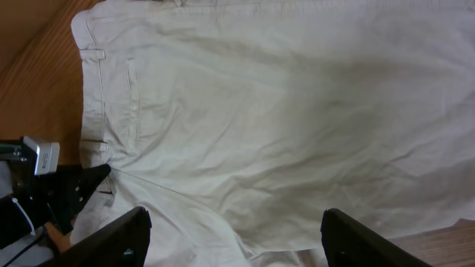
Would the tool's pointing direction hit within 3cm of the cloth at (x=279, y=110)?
No
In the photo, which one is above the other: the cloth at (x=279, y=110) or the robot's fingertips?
The cloth at (x=279, y=110).
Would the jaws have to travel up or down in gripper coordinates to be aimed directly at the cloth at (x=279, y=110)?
Down.
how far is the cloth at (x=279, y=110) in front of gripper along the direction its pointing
21.4cm.
